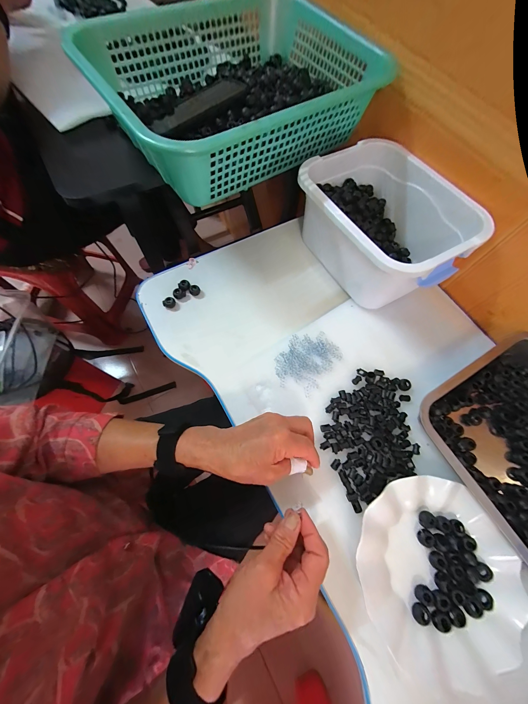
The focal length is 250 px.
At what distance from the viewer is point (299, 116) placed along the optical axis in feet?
1.02

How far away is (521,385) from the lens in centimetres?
37.4

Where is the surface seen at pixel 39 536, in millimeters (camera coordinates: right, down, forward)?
(-219, 181, 246)

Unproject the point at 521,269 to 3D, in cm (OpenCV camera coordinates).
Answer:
(36.4, -11.6, 35.7)

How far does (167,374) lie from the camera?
1037 millimetres

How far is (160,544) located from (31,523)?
0.19m

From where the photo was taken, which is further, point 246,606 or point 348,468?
point 348,468

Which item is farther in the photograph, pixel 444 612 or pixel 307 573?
pixel 444 612

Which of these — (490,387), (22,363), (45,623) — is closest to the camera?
(45,623)

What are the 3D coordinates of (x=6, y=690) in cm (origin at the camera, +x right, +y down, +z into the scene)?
(-17.5, 22.9, 17.1)

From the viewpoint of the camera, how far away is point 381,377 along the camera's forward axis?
37.4 cm

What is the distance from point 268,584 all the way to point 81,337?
1136 millimetres

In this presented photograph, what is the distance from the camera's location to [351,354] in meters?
0.39

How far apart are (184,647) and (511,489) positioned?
42.3cm

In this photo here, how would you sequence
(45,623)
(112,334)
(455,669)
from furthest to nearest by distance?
1. (112,334)
2. (455,669)
3. (45,623)

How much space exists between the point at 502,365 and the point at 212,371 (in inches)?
17.44

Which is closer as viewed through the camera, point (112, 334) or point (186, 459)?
point (186, 459)

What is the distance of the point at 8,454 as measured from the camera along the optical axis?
0.792 feet

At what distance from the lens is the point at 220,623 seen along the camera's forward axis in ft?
0.74

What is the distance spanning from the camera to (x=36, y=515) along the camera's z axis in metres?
0.24

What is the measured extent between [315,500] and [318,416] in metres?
0.10

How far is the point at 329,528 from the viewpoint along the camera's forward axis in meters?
0.32

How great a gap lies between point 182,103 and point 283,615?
687 mm
